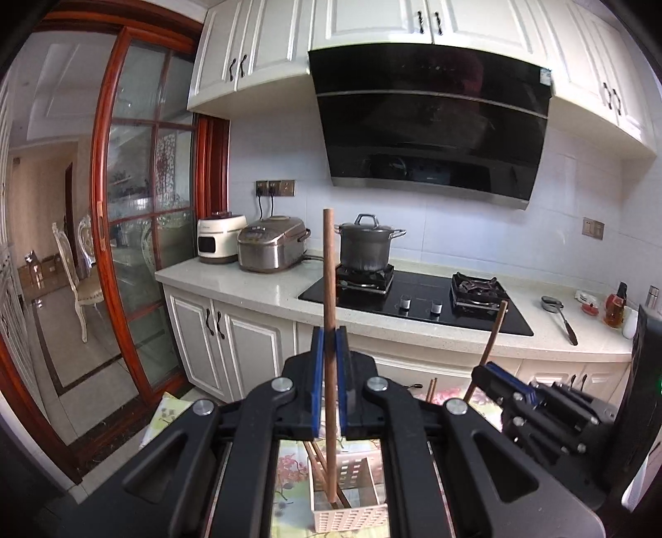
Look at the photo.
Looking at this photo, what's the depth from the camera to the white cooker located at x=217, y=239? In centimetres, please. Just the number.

112.8

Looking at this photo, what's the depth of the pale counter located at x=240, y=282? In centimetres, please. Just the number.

98.2

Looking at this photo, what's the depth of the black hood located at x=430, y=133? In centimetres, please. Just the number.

81.0

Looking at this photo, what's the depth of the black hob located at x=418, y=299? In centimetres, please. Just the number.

86.3

